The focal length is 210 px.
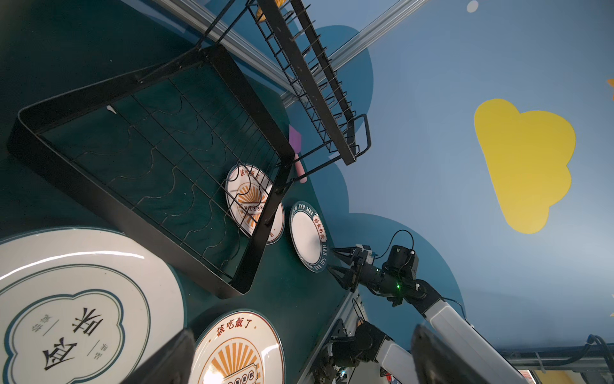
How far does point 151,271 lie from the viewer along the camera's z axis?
271 millimetres

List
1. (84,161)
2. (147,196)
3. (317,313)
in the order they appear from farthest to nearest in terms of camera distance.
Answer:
(317,313) → (147,196) → (84,161)

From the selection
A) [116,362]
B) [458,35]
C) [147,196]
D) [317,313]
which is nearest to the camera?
[116,362]

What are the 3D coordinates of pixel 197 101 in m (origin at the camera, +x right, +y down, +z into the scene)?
(-0.210, -0.207, 0.431)

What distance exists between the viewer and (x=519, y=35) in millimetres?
551

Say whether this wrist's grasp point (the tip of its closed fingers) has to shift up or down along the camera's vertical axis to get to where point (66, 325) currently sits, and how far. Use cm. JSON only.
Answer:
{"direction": "down", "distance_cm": 5.0}

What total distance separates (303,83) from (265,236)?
0.26 metres

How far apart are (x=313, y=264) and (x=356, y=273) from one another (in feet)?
0.39

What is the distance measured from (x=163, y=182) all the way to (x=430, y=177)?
0.72 metres

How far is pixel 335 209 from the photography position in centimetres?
83.6

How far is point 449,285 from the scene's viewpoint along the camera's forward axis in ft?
2.31

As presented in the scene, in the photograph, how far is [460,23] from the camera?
597mm

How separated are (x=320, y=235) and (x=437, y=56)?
23.76 inches

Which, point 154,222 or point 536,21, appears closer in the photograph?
point 154,222

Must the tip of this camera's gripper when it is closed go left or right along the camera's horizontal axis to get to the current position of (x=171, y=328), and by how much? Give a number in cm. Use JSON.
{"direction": "left", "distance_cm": 16.3}

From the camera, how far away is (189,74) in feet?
1.42

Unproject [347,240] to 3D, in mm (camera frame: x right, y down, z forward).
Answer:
(174, 103, 836)

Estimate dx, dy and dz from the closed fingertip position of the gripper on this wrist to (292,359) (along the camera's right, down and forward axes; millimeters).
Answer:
(-19, 232, 350)

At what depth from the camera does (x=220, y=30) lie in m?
0.43

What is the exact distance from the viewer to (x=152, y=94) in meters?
0.35

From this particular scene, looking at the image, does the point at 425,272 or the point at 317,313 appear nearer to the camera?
the point at 317,313

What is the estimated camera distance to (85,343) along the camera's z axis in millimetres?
212

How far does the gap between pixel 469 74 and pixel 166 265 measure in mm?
841

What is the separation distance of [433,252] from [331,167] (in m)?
0.44

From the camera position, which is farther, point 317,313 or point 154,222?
point 317,313

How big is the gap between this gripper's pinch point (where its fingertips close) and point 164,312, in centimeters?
25.6

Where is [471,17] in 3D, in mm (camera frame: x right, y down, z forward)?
(459, -494, 586)
